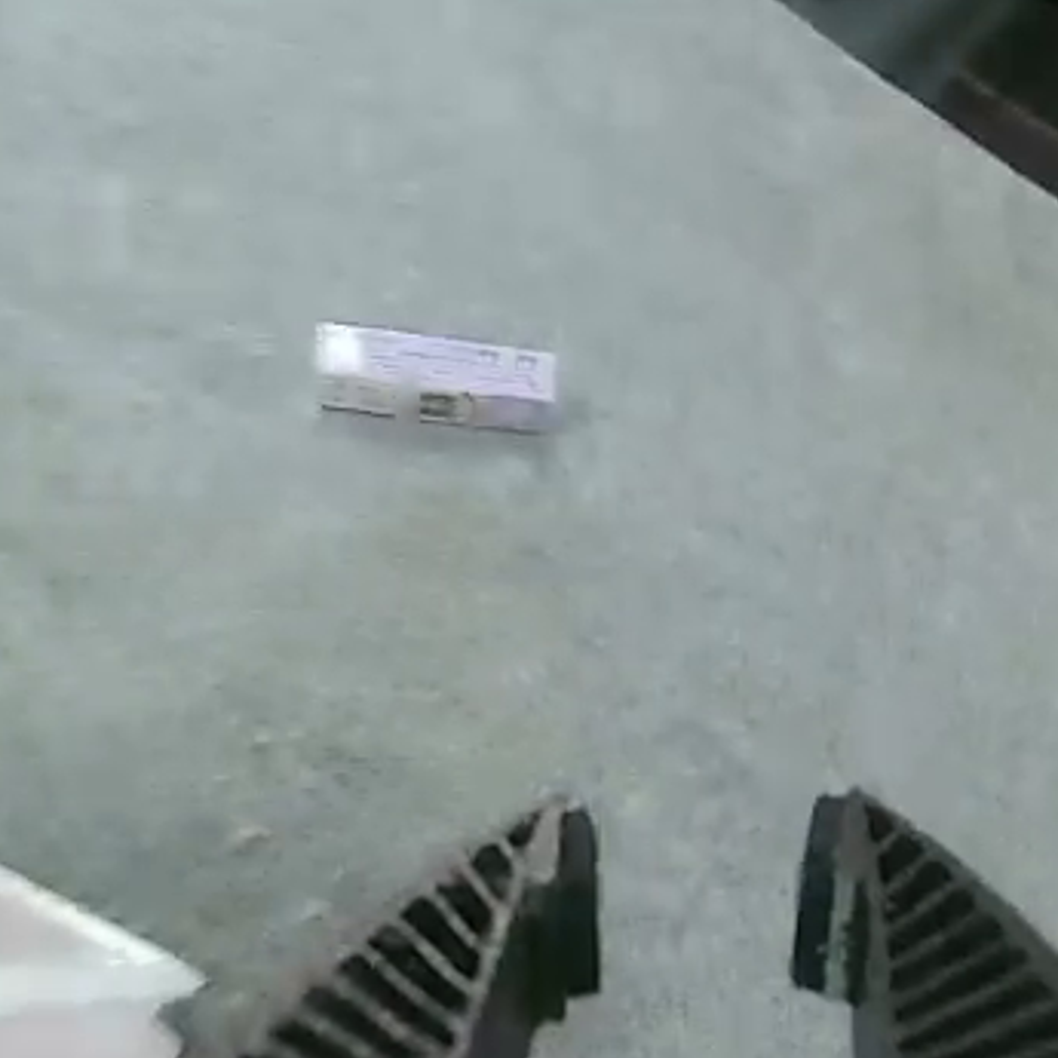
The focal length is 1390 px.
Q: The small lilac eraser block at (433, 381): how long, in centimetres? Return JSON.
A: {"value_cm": 6.2}
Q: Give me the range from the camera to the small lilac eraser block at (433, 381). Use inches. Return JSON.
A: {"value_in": 14.5}
